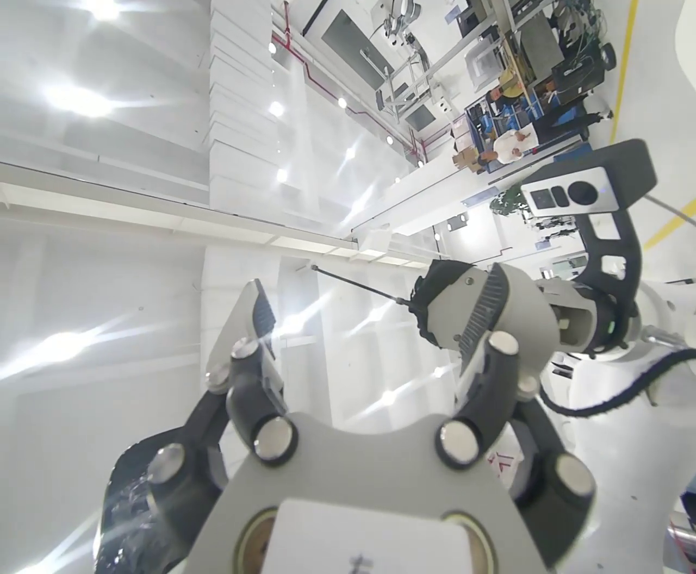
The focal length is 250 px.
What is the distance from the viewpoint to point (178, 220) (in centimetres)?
236.5

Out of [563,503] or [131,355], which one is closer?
[563,503]

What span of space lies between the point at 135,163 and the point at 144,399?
2728 millimetres

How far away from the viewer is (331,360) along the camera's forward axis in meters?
4.008

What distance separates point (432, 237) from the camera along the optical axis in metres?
7.432

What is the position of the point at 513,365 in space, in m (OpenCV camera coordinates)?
(0.046, 0.031, 0.077)

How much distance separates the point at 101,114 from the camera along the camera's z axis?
287.4cm

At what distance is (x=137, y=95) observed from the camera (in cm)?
342.4

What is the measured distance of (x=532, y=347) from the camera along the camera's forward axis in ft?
0.281

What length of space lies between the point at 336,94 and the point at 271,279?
5529 mm

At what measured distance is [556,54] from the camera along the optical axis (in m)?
2.660

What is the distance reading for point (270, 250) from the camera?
3402 millimetres

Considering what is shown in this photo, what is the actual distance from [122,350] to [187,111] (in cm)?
370.7

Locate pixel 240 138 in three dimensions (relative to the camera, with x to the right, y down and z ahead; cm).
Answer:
(-186.3, -188.2, 351.0)

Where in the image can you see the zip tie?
(359, 282)

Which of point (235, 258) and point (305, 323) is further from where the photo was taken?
point (305, 323)

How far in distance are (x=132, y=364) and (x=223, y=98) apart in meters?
3.588

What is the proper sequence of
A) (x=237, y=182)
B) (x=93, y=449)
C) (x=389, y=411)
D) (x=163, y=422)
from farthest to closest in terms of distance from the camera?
(x=389, y=411) → (x=237, y=182) → (x=163, y=422) → (x=93, y=449)
